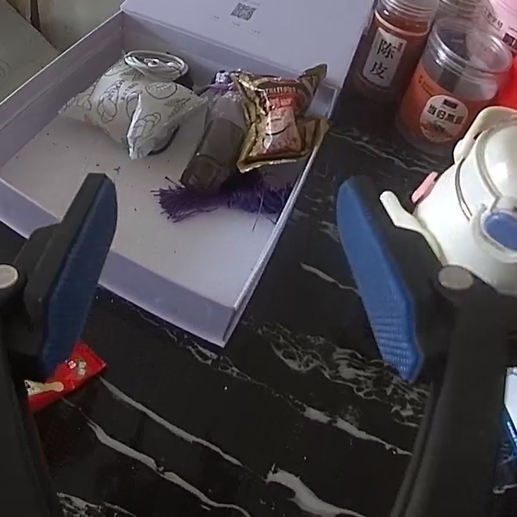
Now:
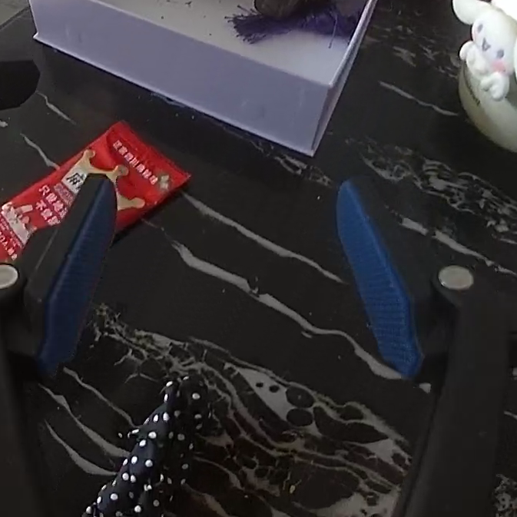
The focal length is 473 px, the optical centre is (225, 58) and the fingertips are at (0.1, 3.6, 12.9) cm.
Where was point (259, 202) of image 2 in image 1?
[169, 389]
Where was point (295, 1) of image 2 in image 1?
[222, 179]
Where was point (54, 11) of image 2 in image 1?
out of view
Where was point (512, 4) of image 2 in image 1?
[437, 220]
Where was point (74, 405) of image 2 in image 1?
out of view
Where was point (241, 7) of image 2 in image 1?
[169, 179]
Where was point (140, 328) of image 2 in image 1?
[60, 491]
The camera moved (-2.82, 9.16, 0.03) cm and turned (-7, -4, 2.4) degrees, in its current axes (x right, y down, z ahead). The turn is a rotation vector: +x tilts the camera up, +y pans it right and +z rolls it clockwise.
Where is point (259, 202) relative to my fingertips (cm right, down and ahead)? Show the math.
In image 1: (169, 389)
Lens distortion: too large to triangulate
Depth ≈ 25.9 cm
Right of the camera ≈ 1.9 cm
Down from the camera ≈ 8.2 cm
Offset = (right, down, depth) - fingertips = (1.9, 8.2, 25.9) - (0.1, 3.6, 12.9) = (1.8, 4.6, 13.0) cm
If I closed now, would that point be between the fingertips? no
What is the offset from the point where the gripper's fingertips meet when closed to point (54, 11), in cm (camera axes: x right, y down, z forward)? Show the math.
In image 1: out of view, so can't triangulate
Depth ≈ 31.7 cm
Right of the camera ≈ -12.1 cm
Down from the camera ≈ -3.3 cm
Offset = (right, down, depth) - fingertips = (-12.1, -3.3, 31.7) - (0.1, 3.6, 12.9) = (-12.2, -6.9, 18.8) cm
If I closed now, would that point be between the fingertips? no
